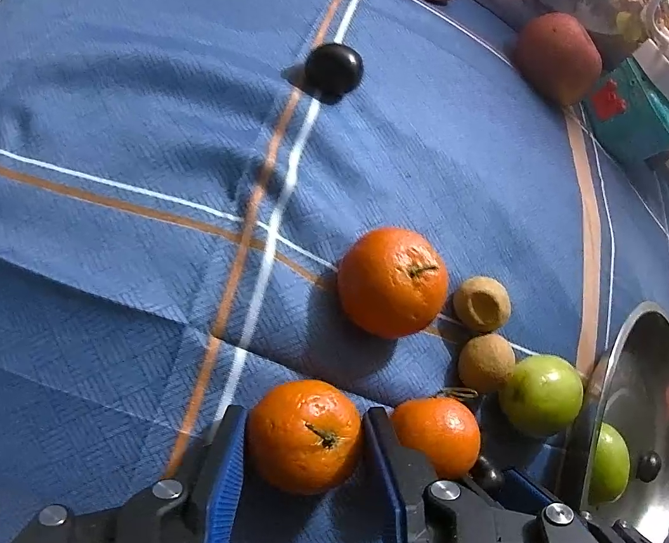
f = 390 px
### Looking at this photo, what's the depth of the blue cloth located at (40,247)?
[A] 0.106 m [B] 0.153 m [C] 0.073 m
[A] 0.106 m

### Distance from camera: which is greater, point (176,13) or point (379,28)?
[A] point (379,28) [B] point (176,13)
[A] point (379,28)

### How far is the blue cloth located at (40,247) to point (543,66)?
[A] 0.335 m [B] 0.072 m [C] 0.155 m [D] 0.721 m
[A] 0.335 m

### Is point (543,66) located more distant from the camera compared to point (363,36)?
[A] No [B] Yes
[B] Yes

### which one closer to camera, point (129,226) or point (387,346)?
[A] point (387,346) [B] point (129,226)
[B] point (129,226)

